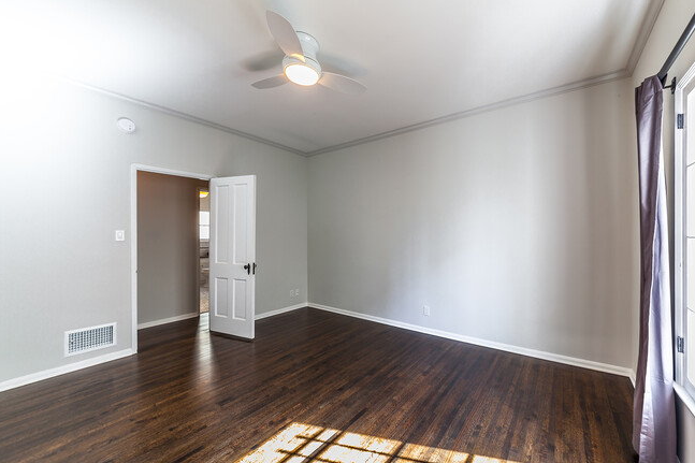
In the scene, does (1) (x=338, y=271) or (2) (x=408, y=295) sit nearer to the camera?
(2) (x=408, y=295)

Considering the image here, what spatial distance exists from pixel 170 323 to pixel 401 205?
158 inches

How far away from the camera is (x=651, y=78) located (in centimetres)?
176

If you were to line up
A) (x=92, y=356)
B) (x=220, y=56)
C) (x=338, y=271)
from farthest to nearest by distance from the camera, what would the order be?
(x=338, y=271) → (x=92, y=356) → (x=220, y=56)

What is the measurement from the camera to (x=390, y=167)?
4369 mm

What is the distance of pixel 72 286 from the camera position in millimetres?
2897

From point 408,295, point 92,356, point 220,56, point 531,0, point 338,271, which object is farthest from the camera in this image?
point 338,271

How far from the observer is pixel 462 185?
3.67 m

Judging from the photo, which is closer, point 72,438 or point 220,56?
point 72,438

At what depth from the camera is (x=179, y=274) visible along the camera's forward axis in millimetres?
4643

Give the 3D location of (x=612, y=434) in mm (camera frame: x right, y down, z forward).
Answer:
(1845, 1412, 1979)

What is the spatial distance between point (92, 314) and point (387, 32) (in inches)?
156

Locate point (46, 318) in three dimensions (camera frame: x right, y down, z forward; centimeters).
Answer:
(-291, 84, 275)

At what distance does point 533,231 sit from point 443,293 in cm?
131

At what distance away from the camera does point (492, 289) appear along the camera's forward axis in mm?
3427

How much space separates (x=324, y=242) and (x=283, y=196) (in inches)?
43.9

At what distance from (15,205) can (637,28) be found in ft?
17.7

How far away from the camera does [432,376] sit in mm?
2795

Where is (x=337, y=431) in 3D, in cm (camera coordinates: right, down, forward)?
(-7, 142, 202)

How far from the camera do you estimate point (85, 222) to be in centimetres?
299

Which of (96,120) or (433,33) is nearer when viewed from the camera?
(433,33)

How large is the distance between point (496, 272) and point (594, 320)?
0.97 meters

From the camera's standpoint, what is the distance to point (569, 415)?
7.16 ft
